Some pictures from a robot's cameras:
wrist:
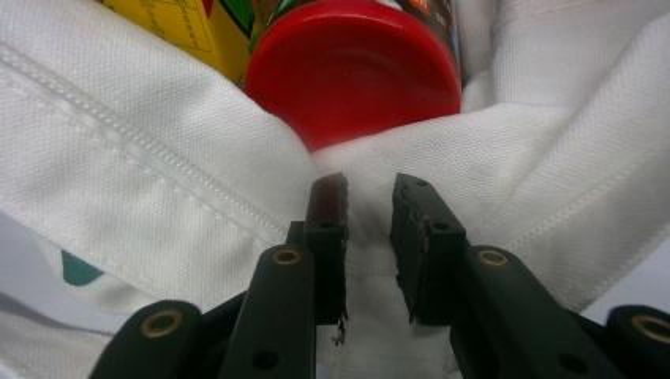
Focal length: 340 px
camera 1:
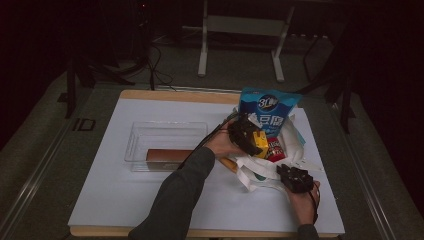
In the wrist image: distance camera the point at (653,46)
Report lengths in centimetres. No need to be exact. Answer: Approximately 8 centimeters.
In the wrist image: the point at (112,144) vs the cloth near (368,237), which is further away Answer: The cloth near (368,237).
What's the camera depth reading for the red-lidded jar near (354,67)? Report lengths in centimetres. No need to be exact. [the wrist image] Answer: Approximately 10 centimeters.
